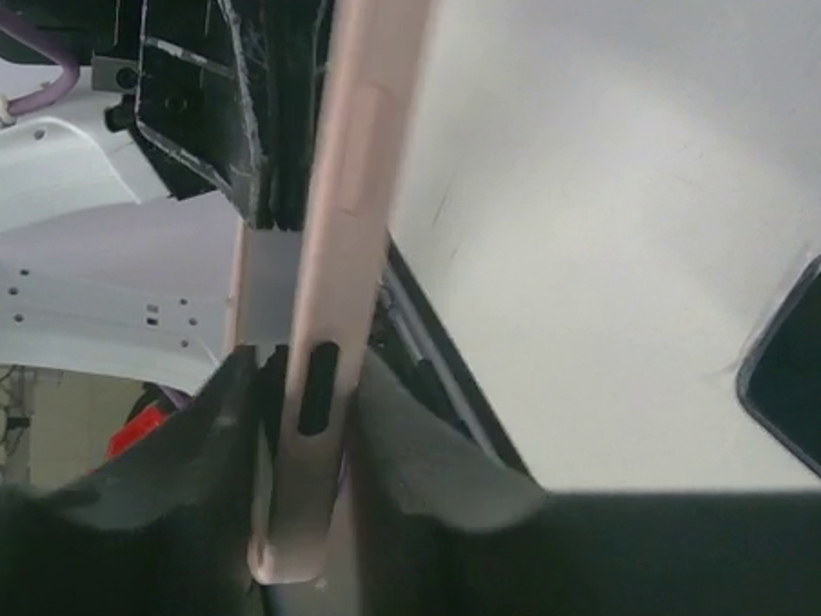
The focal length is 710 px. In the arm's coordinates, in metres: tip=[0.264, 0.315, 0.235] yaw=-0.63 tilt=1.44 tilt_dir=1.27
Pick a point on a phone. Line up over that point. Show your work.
Phone: pixel (814, 375)
Spot straight below the gripper: right of the picture
Error right in the picture ≈ -0.034 m
Error up in the picture ≈ 0.017 m
Picture right, in the arm's axes = (cos(yaw), sin(yaw)) = (cos(-0.63), sin(-0.63)) = (0.808, -0.589)
Picture up, in the arm's axes = (-sin(yaw), cos(yaw)) = (0.589, 0.808)
Move = error right · picture right + error up · picture up = -0.034 · (0.808, -0.589) + 0.017 · (0.589, 0.808) = (-0.017, 0.034) m
Target = tip + move = (0.264, 0.315) + (-0.017, 0.034) = (0.247, 0.349) m
Distance to move = √((-0.017)² + 0.034²) = 0.038 m
Lined up to begin with (within 0.02 m)? 0.038 ≥ 0.02, so no
